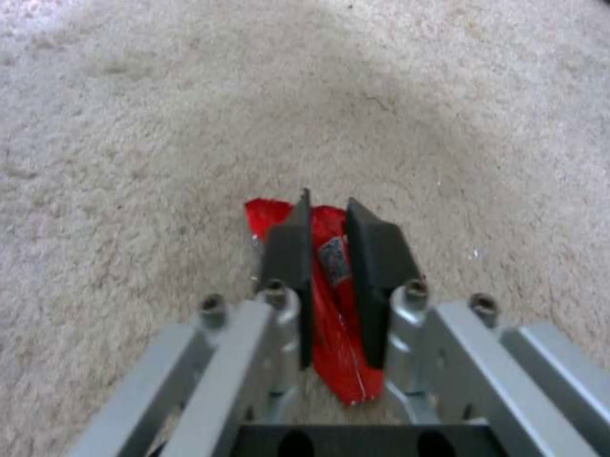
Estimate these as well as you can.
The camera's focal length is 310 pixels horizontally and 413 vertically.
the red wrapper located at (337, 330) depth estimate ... 11.1 cm
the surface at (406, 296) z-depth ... 8.4 cm
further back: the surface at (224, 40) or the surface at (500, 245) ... the surface at (224, 40)
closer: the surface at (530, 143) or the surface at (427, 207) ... the surface at (427, 207)
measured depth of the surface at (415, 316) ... 8.0 cm
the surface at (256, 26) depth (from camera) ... 25.3 cm
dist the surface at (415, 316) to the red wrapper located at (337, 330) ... 3.6 cm
